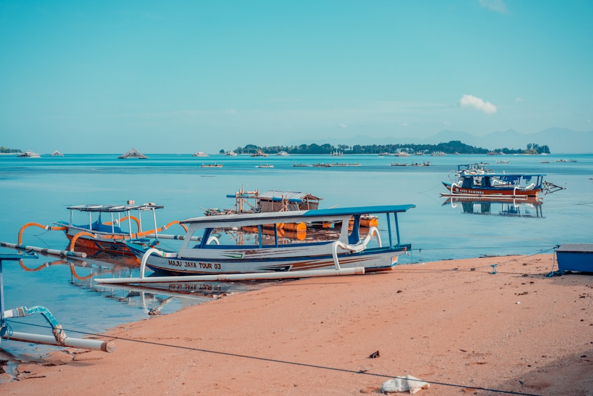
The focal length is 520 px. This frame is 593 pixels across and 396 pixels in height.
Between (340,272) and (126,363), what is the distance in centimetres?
785

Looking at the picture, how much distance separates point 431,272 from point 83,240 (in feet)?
54.8

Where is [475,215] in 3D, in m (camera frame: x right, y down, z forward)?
(12.67, 1.26, 36.69)

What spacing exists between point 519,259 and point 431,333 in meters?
9.36

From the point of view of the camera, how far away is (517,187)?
46.7 meters

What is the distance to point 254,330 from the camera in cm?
1019

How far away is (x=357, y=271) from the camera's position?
596 inches

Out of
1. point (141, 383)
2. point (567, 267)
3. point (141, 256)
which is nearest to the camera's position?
point (141, 383)

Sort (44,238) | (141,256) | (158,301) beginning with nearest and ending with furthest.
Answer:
1. (158,301)
2. (141,256)
3. (44,238)

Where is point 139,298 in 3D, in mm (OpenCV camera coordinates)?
(-4660, 2984, 15320)

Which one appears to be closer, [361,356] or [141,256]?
[361,356]

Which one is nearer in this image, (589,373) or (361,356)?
(589,373)

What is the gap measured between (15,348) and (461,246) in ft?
60.5

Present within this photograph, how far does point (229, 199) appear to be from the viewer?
49.2 metres

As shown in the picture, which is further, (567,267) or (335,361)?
(567,267)

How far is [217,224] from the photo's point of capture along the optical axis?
1733cm

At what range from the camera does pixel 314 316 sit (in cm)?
1078

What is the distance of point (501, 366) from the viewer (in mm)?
7004

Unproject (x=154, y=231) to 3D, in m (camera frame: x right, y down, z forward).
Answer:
(-6.55, 1.56, 23.89)

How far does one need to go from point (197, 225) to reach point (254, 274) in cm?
302

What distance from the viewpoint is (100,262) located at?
2198cm

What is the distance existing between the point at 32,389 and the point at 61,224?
20.5m

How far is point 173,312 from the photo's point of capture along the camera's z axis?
1343cm
